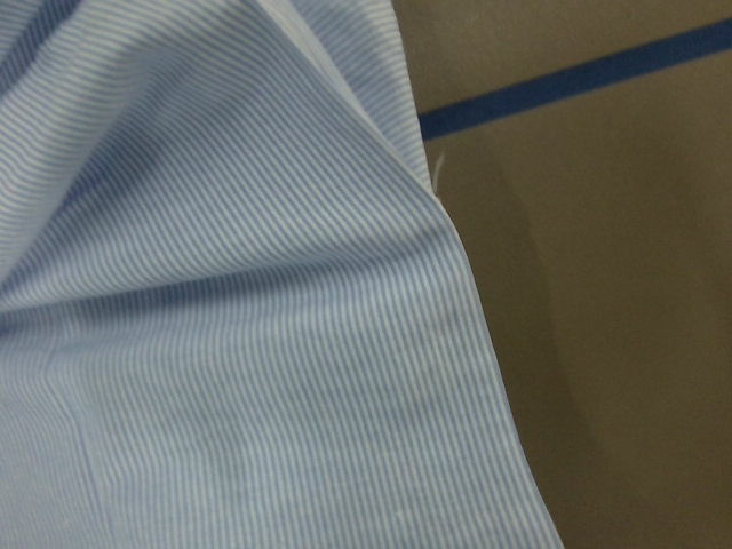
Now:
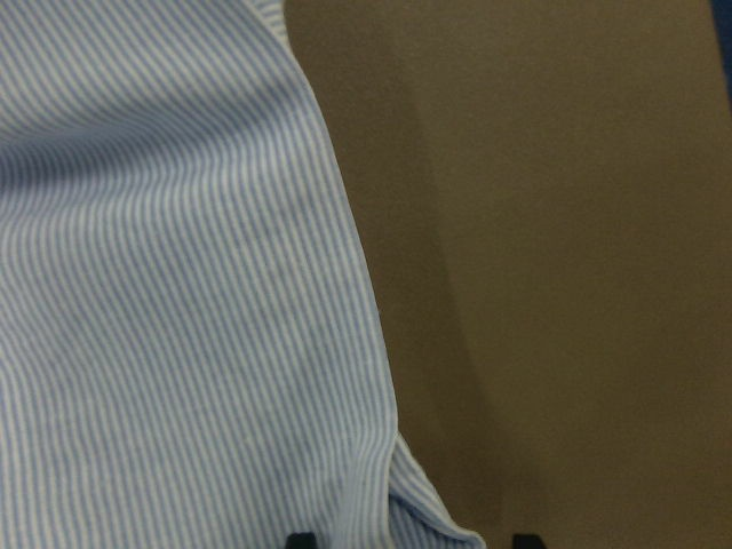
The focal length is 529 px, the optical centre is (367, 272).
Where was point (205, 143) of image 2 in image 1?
[369, 269]
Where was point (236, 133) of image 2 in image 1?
[395, 262]
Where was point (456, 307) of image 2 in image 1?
[563, 392]
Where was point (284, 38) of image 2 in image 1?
[430, 190]
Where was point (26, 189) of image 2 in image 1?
[226, 303]
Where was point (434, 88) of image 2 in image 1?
[543, 219]
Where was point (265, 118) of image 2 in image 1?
[420, 252]
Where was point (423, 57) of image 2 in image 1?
[534, 195]
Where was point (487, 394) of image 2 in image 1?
[590, 463]
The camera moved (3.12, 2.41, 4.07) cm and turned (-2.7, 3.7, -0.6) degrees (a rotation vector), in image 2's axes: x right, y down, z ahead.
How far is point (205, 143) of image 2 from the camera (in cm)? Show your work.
Same point in image 1: (369, 269)
Lens distortion: small
Without the rotation = (369, 269) rotated by (2.7, -3.7, 0.6) degrees = (335, 244)
Disparity in x = 335 - 205 = 130 px
Pixels from centre = 335 - 367 = -32 px
Depth = (focal length * move right - pixels from centre * move ahead) / disparity = (529 * 3.12 - (-32) * 4.07) / 130 = (1650.48 - (-130.24)) / 130 = 1780.72 / 130 = 13.7 cm
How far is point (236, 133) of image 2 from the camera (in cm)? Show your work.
Same point in image 1: (395, 262)
Lens distortion: small
Without the rotation = (395, 262) rotated by (2.7, -3.7, 0.6) degrees = (361, 237)
Disparity in x = 361 - 236 = 125 px
Pixels from centre = 361 - 367 = -6 px
Depth = (focal length * move right - pixels from centre * move ahead) / disparity = (529 * 3.12 - (-6) * 4.07) / 125 = (1650.48 - (-24.42)) / 125 = 1674.9 / 125 = 13.4 cm
